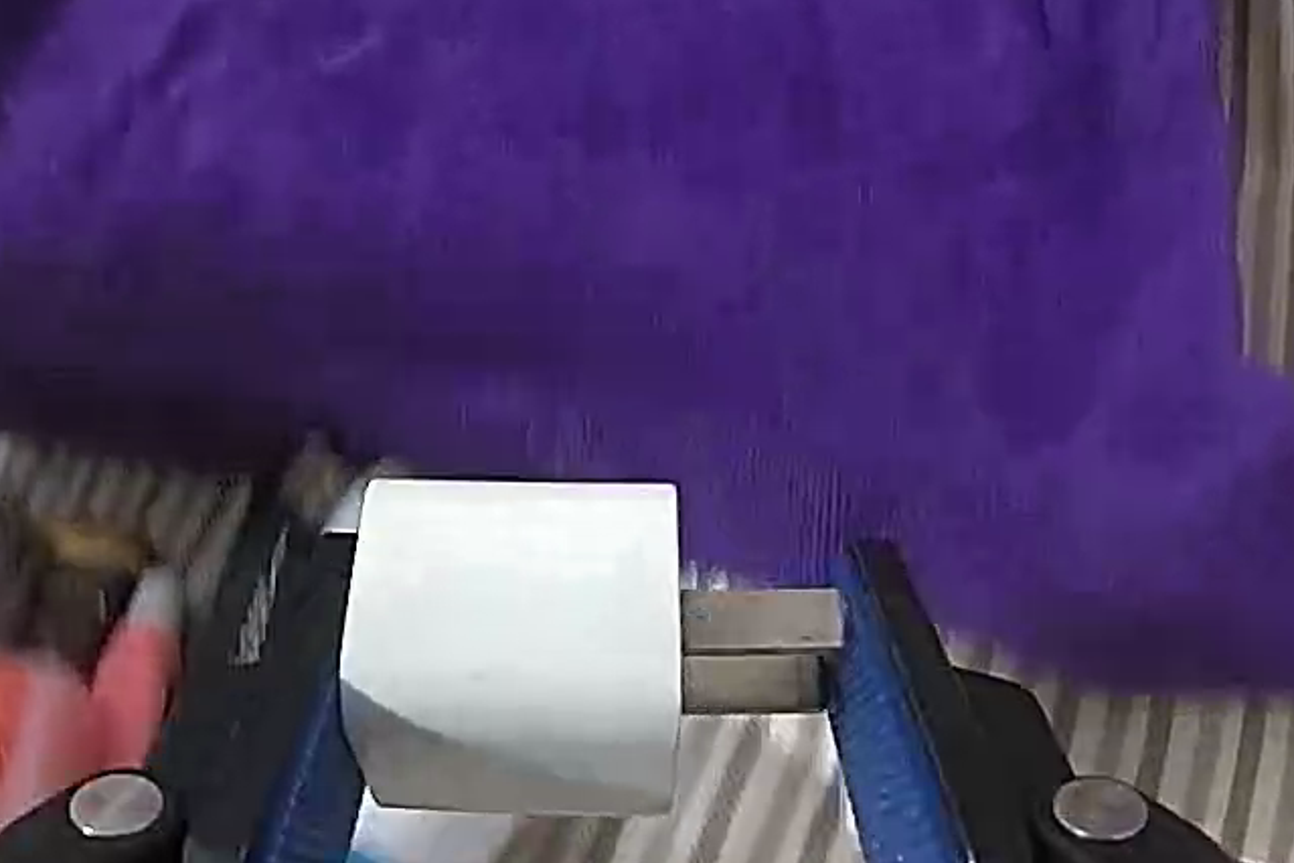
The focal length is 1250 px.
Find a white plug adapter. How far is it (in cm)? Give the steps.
Pixel: (511, 637)
Edge pixels: (343, 645), (683, 653)
Size in the image = sqrt((683 - 343)^2 + (653 - 645)^2) = 340 px
Physical size ≈ 2.8 cm
Depth = focal length * physical size / size in the image = 1250 * 2.8 / 340 = 10.3 cm
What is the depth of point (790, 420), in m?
0.220
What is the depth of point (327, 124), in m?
0.291
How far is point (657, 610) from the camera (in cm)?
9.9
